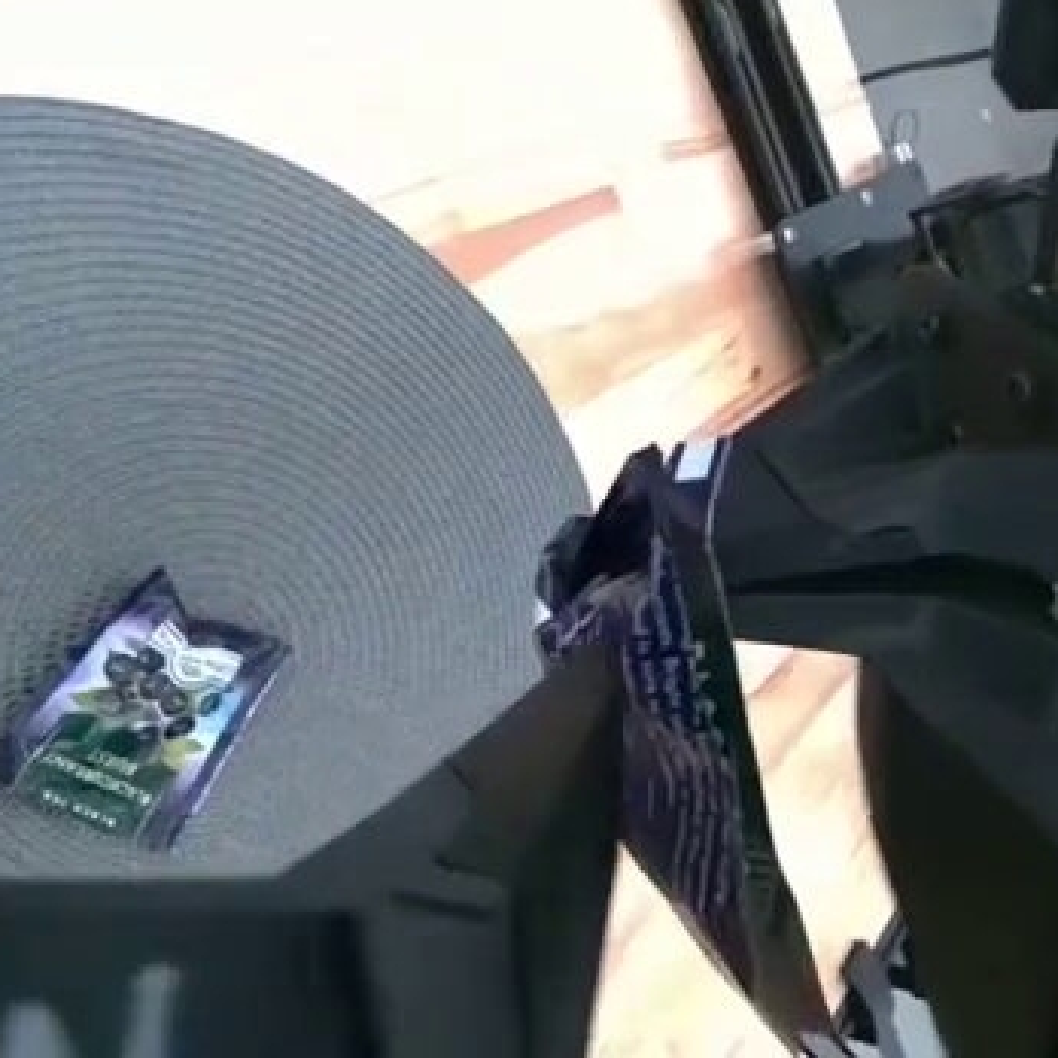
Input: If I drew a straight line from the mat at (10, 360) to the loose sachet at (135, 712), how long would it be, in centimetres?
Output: 11.5 centimetres
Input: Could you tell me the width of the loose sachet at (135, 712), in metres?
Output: 0.056 metres
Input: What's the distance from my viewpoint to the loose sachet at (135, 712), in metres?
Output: 0.303 metres
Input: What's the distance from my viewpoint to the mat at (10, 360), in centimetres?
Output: 30.0 centimetres
